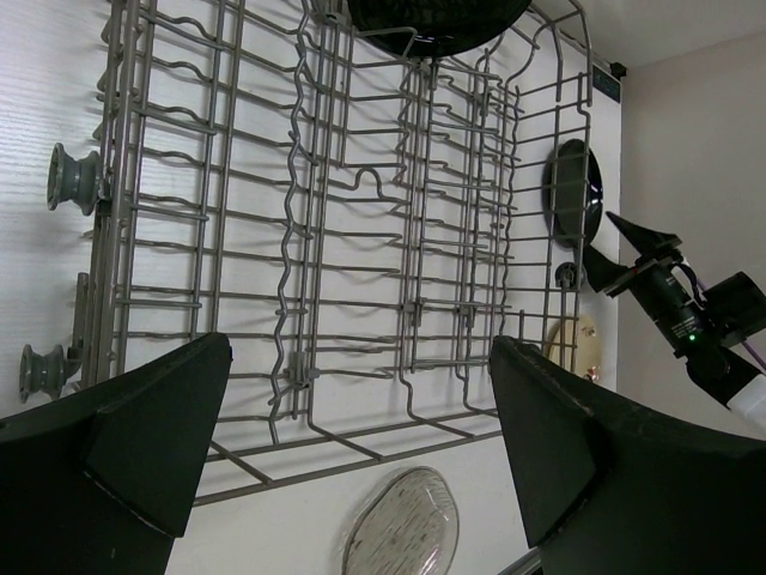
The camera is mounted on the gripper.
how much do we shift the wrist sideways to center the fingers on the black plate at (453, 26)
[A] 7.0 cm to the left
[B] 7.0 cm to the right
B
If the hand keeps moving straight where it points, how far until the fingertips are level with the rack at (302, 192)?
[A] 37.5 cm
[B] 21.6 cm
B
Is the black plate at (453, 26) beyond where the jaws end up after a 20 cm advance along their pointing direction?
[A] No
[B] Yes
B
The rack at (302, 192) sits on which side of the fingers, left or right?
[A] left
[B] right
A
